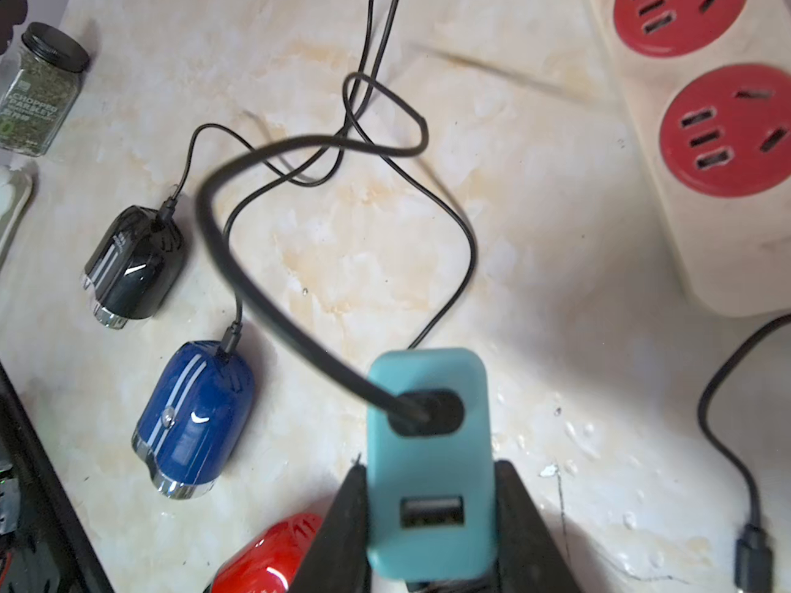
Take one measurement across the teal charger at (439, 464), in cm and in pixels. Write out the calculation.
Physical span ≈ 2.6 cm
Edge pixels: (366, 465), (492, 464)
Apparent span = √((492 - 366)² + (465 - 464)²) = 126 px
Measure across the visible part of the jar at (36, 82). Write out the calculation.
Physical span ≈ 11.2 cm
Edge pixels: (3, 147), (62, 32)
Apparent span = √((62 - 3)² + (147 - 32)²) = 129 px
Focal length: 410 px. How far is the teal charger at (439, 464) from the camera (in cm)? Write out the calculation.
Distance = focal length · physical span / apparent span = 410 · 2.6 / 126 = 8.5 cm
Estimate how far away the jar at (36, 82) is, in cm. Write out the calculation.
Distance = focal length · physical span / apparent span = 410 · 11.2 / 129 = 35.6 cm
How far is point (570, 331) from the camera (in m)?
0.161
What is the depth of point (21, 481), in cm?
31.9
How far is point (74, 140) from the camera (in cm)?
37.4
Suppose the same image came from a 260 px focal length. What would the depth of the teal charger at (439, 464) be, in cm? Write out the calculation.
Distance = focal length · physical span / apparent span = 260 · 2.6 / 126 = 5.4 cm
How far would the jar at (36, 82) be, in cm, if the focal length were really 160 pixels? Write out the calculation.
Distance = focal length · physical span / apparent span = 160 · 11.2 / 129 = 13.9 cm
